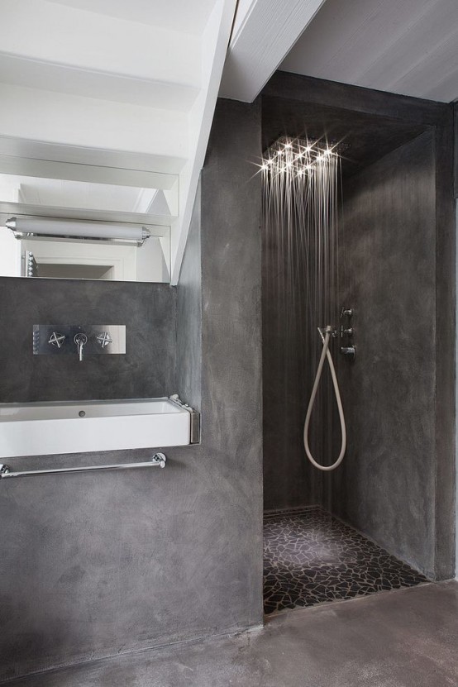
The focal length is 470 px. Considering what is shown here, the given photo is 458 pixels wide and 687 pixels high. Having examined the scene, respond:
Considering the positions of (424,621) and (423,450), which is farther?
(423,450)

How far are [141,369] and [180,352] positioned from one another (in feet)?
0.76

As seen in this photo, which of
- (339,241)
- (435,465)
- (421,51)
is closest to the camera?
(421,51)

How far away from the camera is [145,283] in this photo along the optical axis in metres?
2.38

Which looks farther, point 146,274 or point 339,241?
point 339,241

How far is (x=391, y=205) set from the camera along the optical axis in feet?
8.96

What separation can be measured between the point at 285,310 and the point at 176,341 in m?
0.81

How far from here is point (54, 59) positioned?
5.33 feet

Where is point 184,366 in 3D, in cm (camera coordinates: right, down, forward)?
(-21, 11, 222)

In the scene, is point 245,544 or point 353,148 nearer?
point 245,544

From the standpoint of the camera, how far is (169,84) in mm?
1768

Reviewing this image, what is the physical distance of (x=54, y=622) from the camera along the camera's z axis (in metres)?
1.72

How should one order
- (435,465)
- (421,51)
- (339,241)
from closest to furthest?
(421,51) → (435,465) → (339,241)

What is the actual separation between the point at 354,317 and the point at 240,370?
137 cm

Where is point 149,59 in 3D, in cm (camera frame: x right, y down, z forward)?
(-30, -105, 174)

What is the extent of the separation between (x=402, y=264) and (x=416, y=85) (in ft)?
2.89

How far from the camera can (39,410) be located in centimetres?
208

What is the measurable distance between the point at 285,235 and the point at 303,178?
12.8 inches

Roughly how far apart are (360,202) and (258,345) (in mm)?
1535

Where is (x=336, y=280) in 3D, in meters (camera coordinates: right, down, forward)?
(0.68, -0.39, 2.96)

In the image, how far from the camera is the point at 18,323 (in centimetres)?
218

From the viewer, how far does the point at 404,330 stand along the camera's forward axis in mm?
2605

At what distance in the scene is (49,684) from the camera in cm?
166
